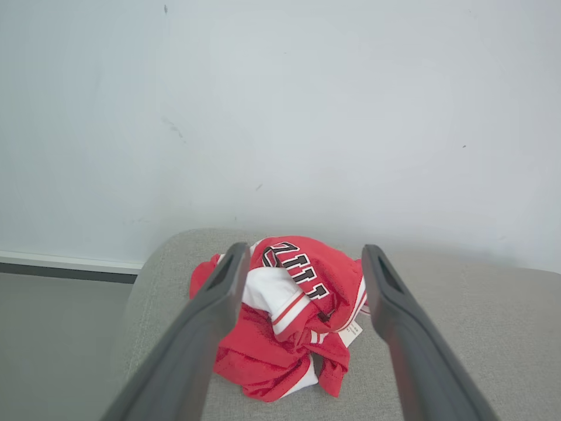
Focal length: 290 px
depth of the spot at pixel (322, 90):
43.9 cm
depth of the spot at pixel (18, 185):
53.2 cm
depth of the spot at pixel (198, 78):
43.2 cm
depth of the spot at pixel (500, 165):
50.4 cm
